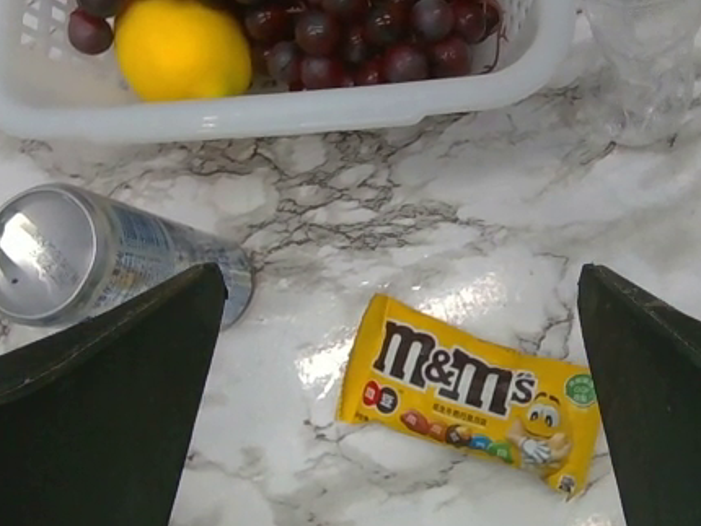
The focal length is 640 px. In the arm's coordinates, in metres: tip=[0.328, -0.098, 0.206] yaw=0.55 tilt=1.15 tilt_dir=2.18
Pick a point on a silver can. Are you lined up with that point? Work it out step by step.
Silver can: at (67, 253)
Spot straight below the gripper: (467, 330)
Error right in the picture ≈ -0.125 m
Error up in the picture ≈ 0.019 m
Picture right, in the arm's axes = (cos(yaw), sin(yaw)) = (cos(0.55), sin(0.55)) = (0.853, 0.523)
Picture up, in the arm's axes = (-sin(yaw), cos(yaw)) = (-0.523, 0.853)
Move = error right · picture right + error up · picture up = -0.125 · (0.853, 0.523) + 0.019 · (-0.523, 0.853) = (-0.117, -0.049) m
New position = tip + move = (0.328, -0.098) + (-0.117, -0.049) = (0.211, -0.147) m
Distance to move = √((-0.117)² + (-0.049)²) = 0.127 m
Lined up (within 0.02 m)? 0.127 ≥ 0.02, so no
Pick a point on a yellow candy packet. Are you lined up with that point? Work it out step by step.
Yellow candy packet: at (444, 386)
Spot straight below the gripper: (467, 330)
Error right in the picture ≈ -0.010 m
Error up in the picture ≈ -0.027 m
Picture right, in the arm's axes = (cos(yaw), sin(yaw)) = (cos(0.55), sin(0.55)) = (0.853, 0.523)
Picture up, in the arm's axes = (-sin(yaw), cos(yaw)) = (-0.523, 0.853)
Move = error right · picture right + error up · picture up = -0.010 · (0.853, 0.523) + (-0.027) · (-0.523, 0.853) = (0.006, -0.028) m
New position = tip + move = (0.328, -0.098) + (0.006, -0.028) = (0.334, -0.126) m
Distance to move = √(0.006² + (-0.028)²) = 0.029 m
Lined up (within 0.02 m)? 0.029 ≥ 0.02, so no
